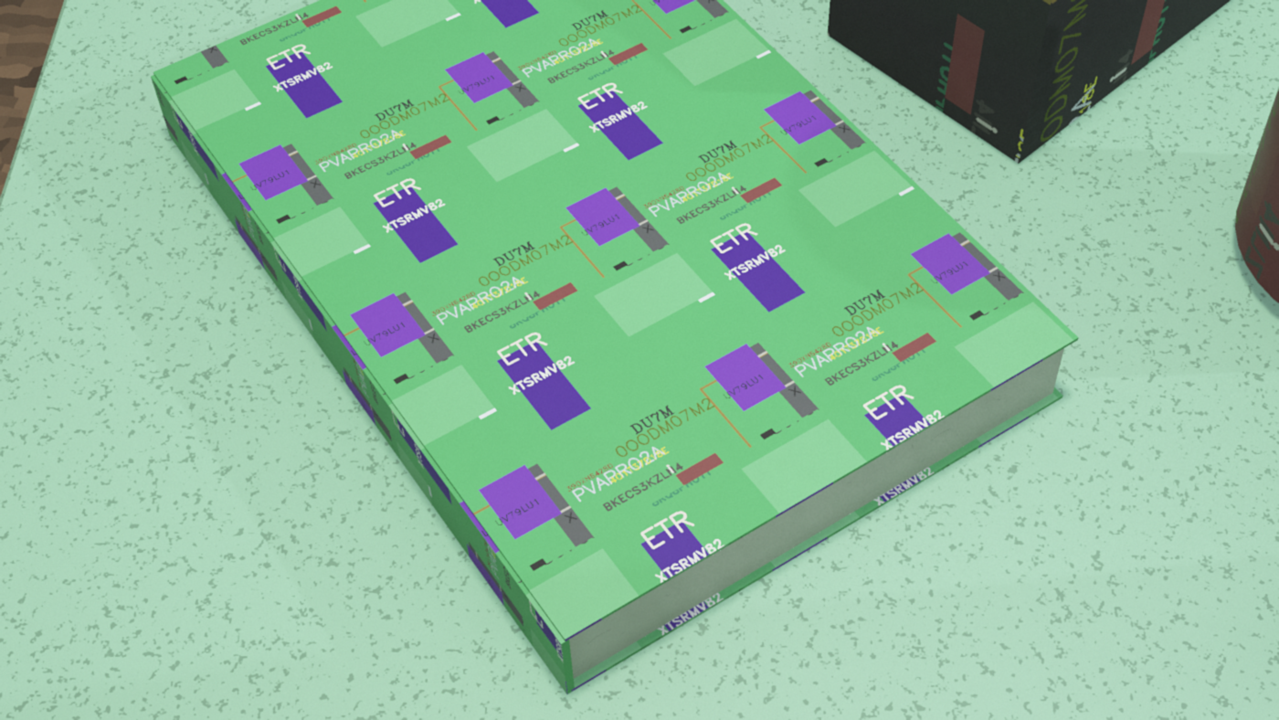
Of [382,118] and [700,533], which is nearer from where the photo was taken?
[700,533]

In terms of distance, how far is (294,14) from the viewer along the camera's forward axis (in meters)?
0.50

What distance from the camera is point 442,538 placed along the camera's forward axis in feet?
1.39

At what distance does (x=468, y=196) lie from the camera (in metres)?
0.46

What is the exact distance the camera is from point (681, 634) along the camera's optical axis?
0.41m

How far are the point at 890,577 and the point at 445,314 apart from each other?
0.12m

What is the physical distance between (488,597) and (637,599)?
0.04m

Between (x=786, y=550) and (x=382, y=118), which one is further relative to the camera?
(x=382, y=118)

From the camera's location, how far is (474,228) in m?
0.45

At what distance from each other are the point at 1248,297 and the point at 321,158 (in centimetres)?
23.9

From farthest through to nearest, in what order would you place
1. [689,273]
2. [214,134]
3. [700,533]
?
[214,134] > [689,273] > [700,533]

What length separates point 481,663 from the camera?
40.3 centimetres

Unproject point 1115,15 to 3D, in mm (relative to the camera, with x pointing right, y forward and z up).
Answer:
(126, 479, 91)

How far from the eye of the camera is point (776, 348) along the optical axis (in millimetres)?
425

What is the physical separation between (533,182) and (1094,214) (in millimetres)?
149

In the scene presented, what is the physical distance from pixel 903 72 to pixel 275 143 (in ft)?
0.57

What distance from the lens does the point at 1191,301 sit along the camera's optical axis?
0.46 meters

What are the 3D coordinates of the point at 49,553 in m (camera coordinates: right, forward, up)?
(-0.137, 0.423, -0.045)

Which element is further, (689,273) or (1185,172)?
(1185,172)

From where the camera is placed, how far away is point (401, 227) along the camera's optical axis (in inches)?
17.78

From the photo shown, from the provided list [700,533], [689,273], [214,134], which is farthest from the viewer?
[214,134]

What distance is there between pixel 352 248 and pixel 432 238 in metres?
0.02

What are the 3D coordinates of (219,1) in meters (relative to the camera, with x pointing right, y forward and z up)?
(-0.125, 0.541, 0.107)
